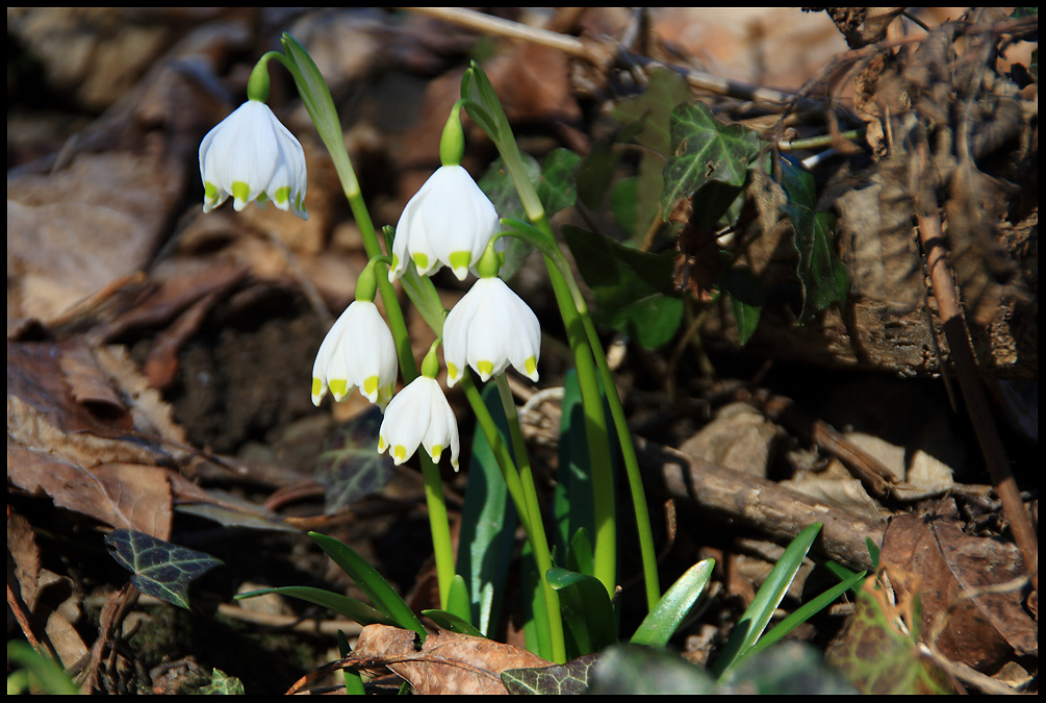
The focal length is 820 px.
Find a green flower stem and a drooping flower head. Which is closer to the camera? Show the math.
Green flower stem: pixel (389, 297), depth ≈ 26.2 cm
Drooping flower head: pixel (445, 217), depth ≈ 21.9 cm
Comparison: 21.9 < 26.2
Answer: drooping flower head
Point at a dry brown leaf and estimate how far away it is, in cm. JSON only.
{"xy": [440, 660], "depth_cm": 25.4}
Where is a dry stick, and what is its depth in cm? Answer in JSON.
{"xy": [970, 366], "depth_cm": 25.3}
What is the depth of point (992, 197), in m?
0.263
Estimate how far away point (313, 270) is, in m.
0.473
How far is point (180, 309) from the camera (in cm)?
43.8
